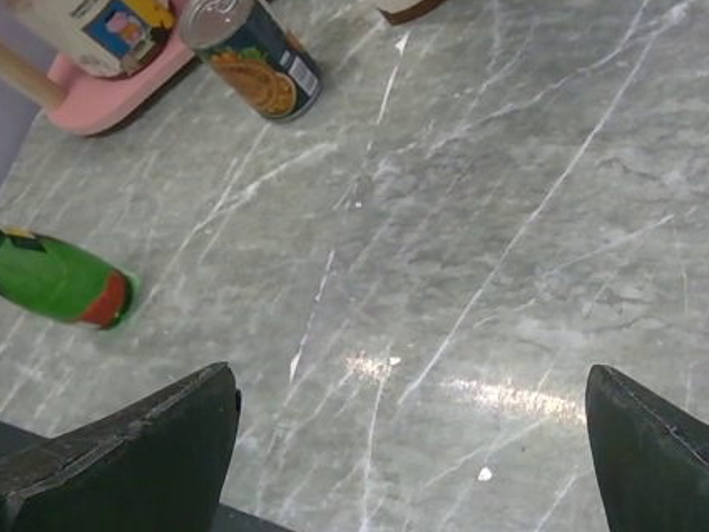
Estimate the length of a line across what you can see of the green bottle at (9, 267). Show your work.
Actual size ≈ 5.8 cm
Endpoints: (0, 295), (22, 229)
Size in the image = √((22 − 0)² + (295 − 229)²) = 70 px
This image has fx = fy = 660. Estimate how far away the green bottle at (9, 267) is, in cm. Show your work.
Distance = focal length × actual size / size in the image = 660 × 5.8 / 70 = 54.7 cm
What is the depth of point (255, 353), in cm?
53.2
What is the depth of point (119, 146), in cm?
70.7
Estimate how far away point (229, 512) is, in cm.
49.2
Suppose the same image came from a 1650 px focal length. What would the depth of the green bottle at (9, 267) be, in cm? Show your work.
Distance = focal length × actual size / size in the image = 1650 × 5.8 / 70 = 136.7 cm
